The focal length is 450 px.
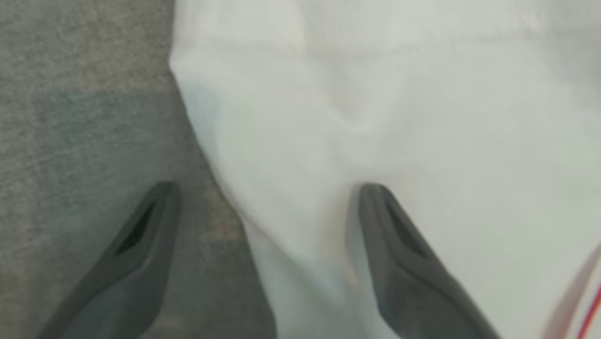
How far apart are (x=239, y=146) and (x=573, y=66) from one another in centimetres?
8.7

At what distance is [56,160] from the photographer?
0.091 m

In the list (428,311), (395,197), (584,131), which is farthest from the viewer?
(584,131)

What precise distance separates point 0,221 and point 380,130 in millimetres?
88

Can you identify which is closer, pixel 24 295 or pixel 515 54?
pixel 24 295

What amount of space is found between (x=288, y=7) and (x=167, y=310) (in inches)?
2.91

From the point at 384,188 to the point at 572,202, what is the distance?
0.054 m

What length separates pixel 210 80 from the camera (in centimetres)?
9.8

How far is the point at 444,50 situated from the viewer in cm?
11.3

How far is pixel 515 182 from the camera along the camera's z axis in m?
0.118

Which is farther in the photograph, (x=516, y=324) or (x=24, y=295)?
(x=516, y=324)

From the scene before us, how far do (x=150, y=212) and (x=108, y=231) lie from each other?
13 millimetres

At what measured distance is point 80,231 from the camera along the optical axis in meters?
0.091

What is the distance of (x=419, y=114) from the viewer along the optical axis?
11.3 cm

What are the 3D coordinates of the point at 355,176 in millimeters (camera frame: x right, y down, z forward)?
(13, 2, 108)

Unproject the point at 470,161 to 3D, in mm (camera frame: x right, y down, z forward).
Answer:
(42, -2, 116)

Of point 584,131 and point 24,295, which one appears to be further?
point 584,131

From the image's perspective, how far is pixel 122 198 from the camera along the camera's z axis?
0.308ft

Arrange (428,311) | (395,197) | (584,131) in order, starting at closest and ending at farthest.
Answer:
(428,311), (395,197), (584,131)

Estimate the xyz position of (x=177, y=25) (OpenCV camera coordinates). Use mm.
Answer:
(-27, -32, 98)

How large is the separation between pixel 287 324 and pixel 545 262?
0.223 feet

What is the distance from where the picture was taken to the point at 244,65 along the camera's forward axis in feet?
0.332

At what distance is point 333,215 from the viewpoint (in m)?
0.106
